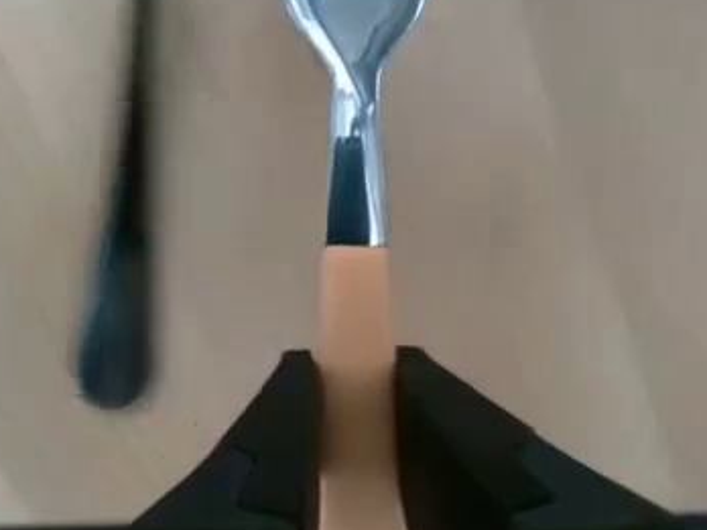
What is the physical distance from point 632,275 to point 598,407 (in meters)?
0.029

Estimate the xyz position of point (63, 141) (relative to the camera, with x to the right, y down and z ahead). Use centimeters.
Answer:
(-5.4, -2.3, 11.9)

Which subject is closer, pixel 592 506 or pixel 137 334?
pixel 592 506

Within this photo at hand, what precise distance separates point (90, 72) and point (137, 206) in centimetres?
2.6

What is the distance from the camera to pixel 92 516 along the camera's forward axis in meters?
0.142

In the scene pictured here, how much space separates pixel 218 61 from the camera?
11.8 cm

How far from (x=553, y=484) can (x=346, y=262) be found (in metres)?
0.045

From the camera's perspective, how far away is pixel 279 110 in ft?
0.397

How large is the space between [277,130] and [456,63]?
3.4 cm

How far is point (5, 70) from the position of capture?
115 millimetres

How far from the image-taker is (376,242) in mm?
101

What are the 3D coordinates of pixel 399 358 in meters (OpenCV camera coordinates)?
(0.007, 0.014, 0.103)

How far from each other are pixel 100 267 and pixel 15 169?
24 millimetres

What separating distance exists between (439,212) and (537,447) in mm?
62

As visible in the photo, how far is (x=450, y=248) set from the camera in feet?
0.429

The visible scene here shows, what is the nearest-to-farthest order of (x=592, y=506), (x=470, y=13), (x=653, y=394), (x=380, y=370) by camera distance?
(x=592, y=506)
(x=380, y=370)
(x=470, y=13)
(x=653, y=394)

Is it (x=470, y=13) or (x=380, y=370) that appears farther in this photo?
(x=470, y=13)

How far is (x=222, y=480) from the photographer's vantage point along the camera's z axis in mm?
63

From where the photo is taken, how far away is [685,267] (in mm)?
135

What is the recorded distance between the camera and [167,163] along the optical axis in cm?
12.2

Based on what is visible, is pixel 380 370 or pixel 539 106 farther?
pixel 539 106

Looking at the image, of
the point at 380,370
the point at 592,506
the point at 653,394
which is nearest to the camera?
the point at 592,506

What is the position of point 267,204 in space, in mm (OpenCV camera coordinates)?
(-17, -12, 126)
